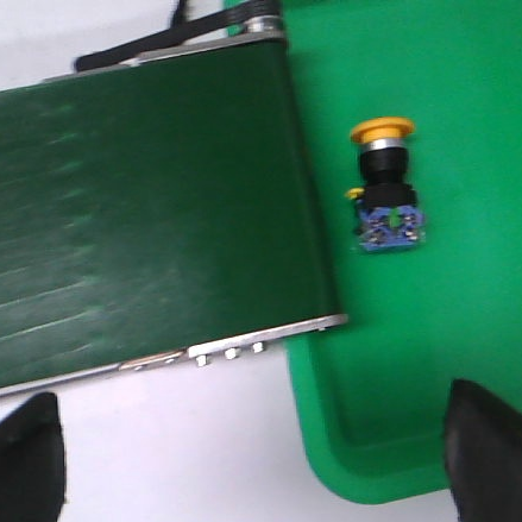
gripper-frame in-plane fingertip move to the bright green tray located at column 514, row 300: 15.7 centimetres to the right, 7.2 centimetres down
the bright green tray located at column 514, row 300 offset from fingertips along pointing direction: 23.5 centimetres
